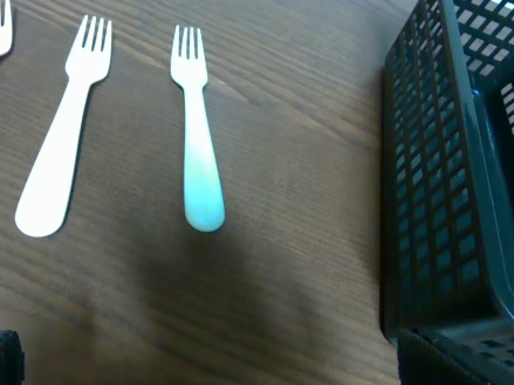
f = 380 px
[request] To aim at the teal fork, must I shift up or down in what my camera sees? Format: JSON
[reply] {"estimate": "up"}
[request] Approach-axis distance from fingertips to the teal fork, please. [cm] Format: JSON
[reply] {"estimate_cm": 17.2}
[request] how far sideways is the teal fork from the tool tip
[cm] Format: JSON Positive means left.
[reply] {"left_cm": 1.4}
